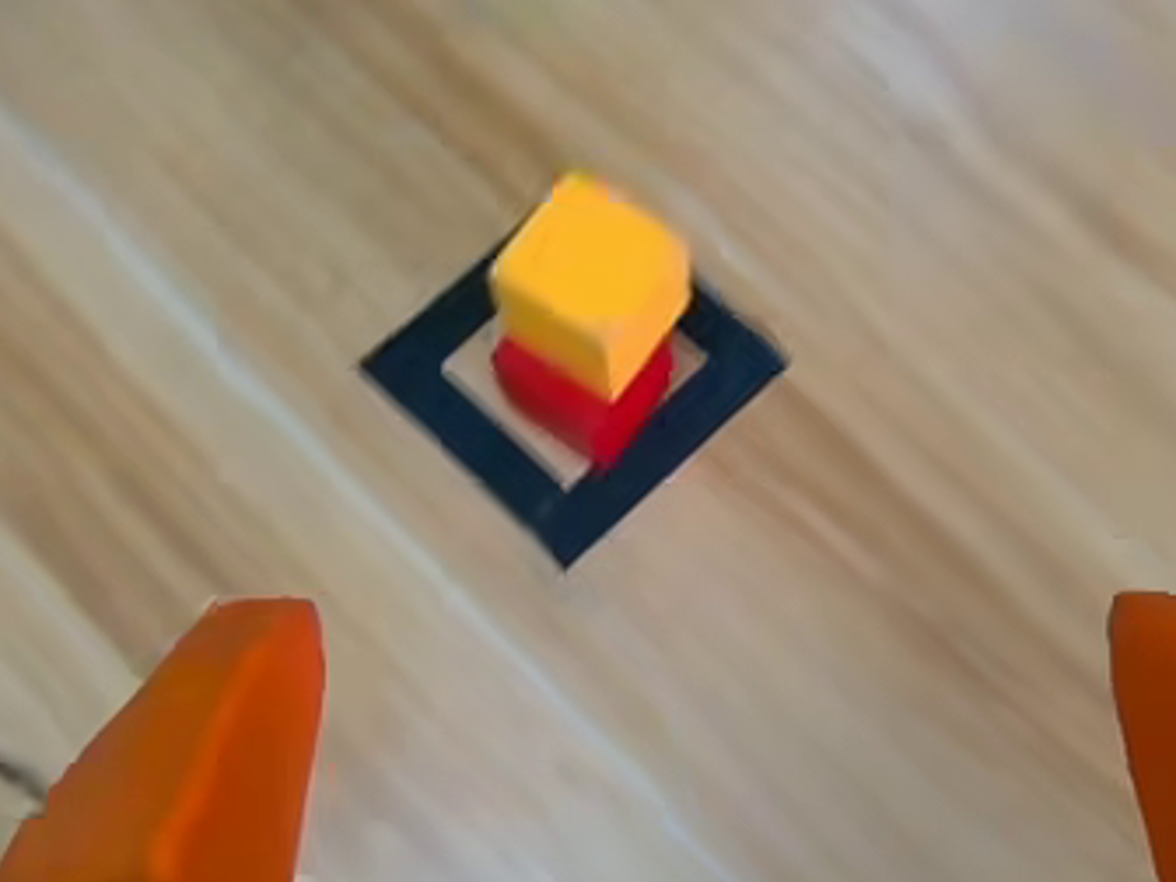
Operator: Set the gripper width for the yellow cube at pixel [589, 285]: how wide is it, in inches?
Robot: 2.0 inches.
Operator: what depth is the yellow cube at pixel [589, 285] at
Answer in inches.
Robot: 14.7 inches.
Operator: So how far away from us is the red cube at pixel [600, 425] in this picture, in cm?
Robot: 41.7 centimeters.
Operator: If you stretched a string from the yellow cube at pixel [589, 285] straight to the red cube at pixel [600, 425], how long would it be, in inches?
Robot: 2.1 inches.
